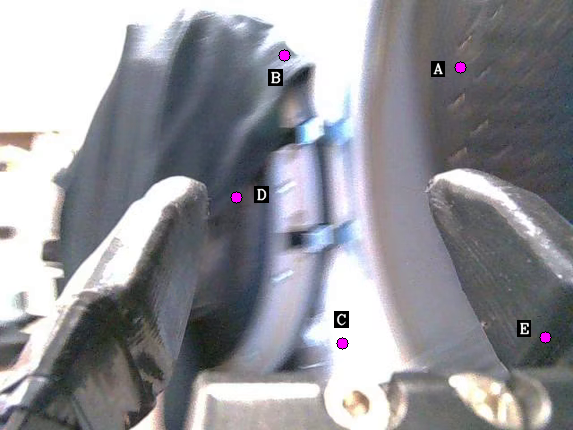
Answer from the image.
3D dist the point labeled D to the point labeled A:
20.6 centimetres.
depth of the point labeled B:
26.4 centimetres.
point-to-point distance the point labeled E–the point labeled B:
24.9 centimetres.
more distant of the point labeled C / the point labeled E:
The point labeled C.
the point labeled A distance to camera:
28.8 centimetres.
